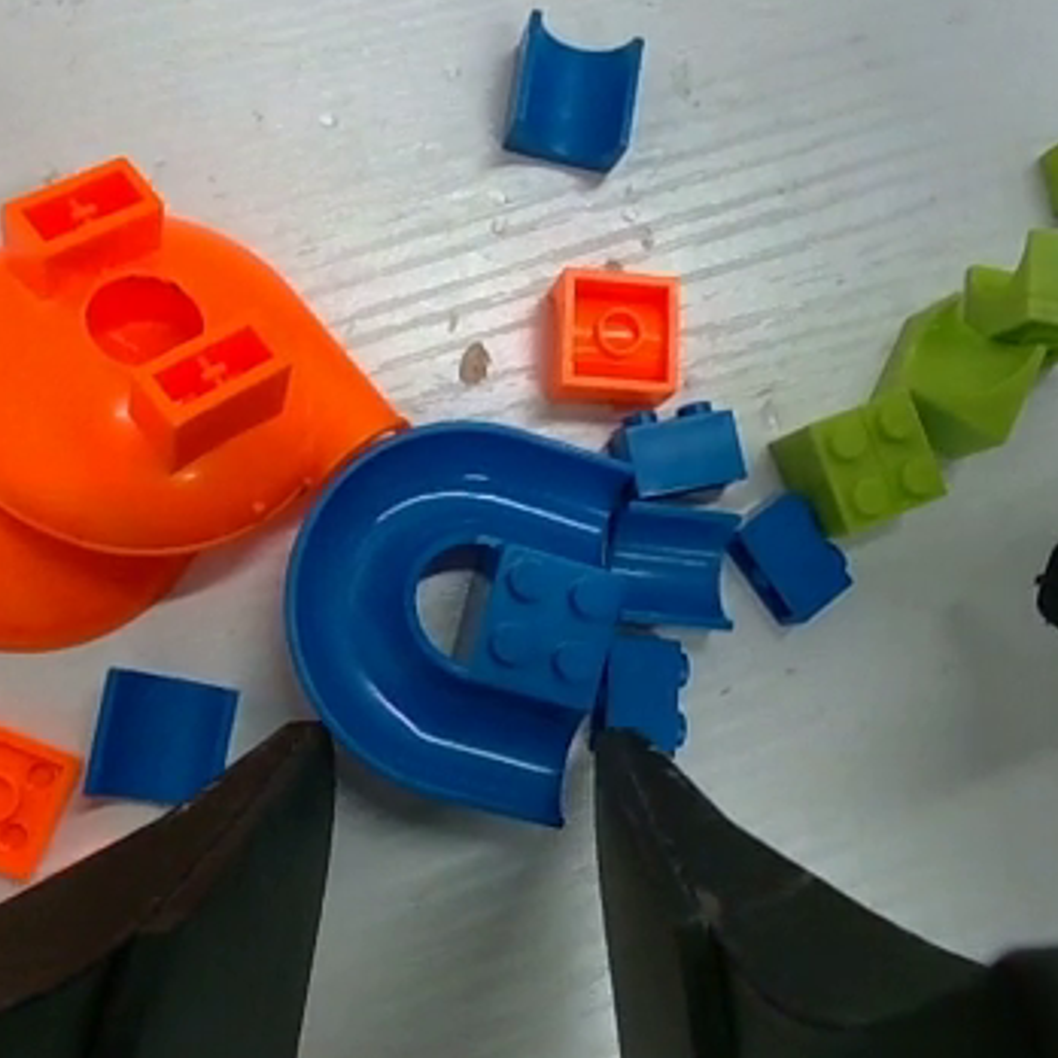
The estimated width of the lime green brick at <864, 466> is 19 millimetres.
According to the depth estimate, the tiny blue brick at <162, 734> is 145 millimetres from the camera.
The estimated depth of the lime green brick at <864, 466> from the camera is 161 millimetres.
